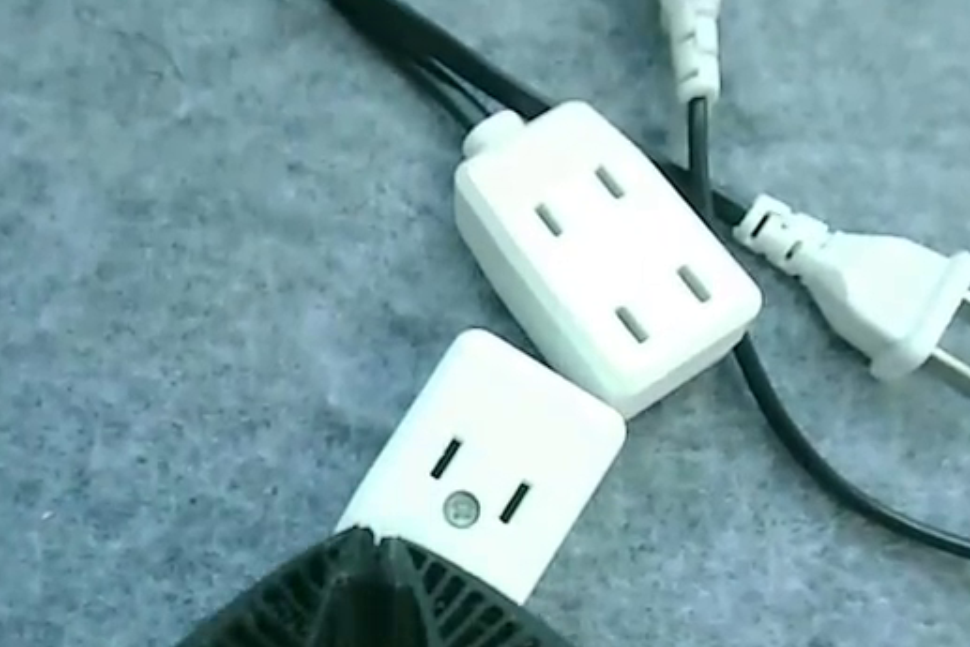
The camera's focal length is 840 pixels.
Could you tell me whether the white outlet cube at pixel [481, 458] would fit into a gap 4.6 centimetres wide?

Yep.

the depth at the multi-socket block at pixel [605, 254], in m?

0.128 metres.

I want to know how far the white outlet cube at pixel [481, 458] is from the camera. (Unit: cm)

11.5 centimetres.

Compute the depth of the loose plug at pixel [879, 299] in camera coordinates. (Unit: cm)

14.1 centimetres.

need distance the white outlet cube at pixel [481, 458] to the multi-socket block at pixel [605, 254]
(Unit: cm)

3.8 centimetres.

